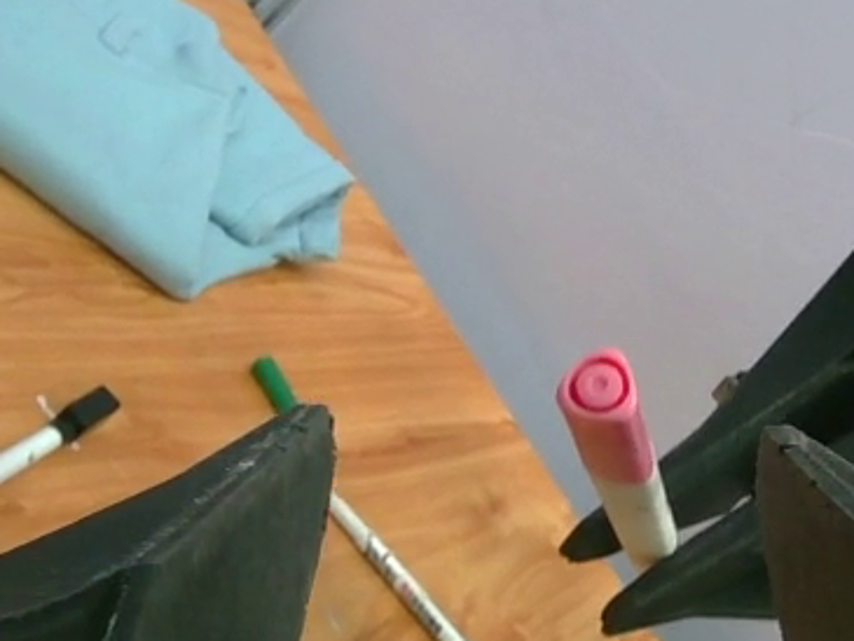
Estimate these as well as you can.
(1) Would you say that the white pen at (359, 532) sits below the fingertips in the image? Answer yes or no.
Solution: Yes.
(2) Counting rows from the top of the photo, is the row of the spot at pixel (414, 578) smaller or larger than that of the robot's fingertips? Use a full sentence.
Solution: The row number is larger for the spot at pixel (414, 578).
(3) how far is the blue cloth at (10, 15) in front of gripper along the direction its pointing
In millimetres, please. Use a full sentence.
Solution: Ignoring sideways offset, the blue cloth at (10, 15) is ahead of the fingertips along the approach axis by 321 millimetres.
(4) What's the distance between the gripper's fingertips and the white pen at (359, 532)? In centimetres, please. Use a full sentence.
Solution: The distance separating the white pen at (359, 532) from the fingertips is 32.4 centimetres.
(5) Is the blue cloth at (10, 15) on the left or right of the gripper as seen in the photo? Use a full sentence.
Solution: To grasp the blue cloth at (10, 15), the jaws have to slide left.
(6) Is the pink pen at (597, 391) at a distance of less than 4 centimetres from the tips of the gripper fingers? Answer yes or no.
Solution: yes
